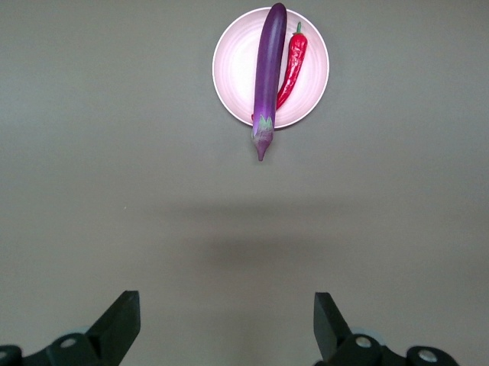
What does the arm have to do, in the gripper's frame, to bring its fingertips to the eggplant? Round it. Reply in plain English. 2 inches right, 9 inches up and 13 inches forward from the fingertips.
